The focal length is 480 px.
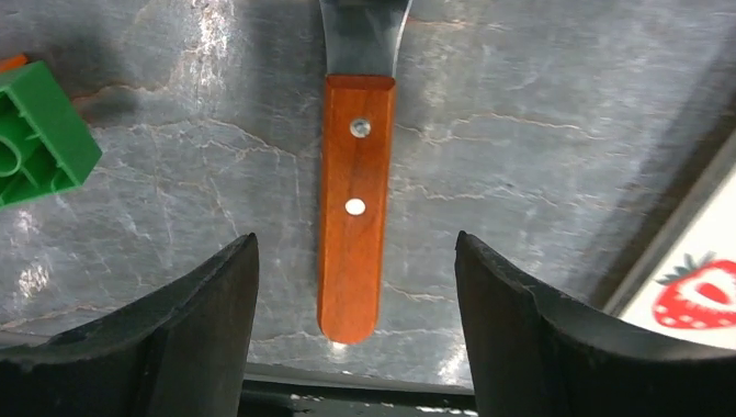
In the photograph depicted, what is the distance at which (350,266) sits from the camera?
0.600 feet

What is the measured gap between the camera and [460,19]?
5.91 inches

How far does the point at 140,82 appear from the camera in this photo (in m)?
0.154

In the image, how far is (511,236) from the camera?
206 mm

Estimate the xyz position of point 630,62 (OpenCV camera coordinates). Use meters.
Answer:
(0.091, -0.051, 0.163)

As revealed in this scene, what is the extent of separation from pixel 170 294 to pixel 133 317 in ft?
0.041

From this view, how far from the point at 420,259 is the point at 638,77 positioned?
10.9 centimetres

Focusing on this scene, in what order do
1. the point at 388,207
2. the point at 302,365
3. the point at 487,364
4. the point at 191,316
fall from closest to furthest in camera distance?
the point at 191,316 < the point at 487,364 < the point at 388,207 < the point at 302,365

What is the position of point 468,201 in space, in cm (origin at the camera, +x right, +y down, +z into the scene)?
(4.1, -0.3, 19.3)

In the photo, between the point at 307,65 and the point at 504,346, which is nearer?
the point at 504,346

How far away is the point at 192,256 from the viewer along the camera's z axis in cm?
19.8

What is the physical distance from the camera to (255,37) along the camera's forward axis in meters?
0.148

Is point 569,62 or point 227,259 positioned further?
point 569,62

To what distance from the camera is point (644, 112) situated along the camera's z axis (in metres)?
0.175

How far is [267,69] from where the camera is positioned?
0.154 meters

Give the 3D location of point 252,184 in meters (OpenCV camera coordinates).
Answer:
(-0.044, -0.009, 0.180)

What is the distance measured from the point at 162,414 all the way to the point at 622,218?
193 millimetres

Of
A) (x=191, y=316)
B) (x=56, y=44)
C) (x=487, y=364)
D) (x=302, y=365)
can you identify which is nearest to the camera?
(x=191, y=316)

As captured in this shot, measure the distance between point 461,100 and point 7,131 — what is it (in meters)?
0.137

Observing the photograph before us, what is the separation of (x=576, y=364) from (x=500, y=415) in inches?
1.69

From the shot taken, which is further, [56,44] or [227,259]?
[56,44]

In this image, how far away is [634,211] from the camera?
20.3cm

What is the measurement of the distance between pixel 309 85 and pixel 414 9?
4.2 cm
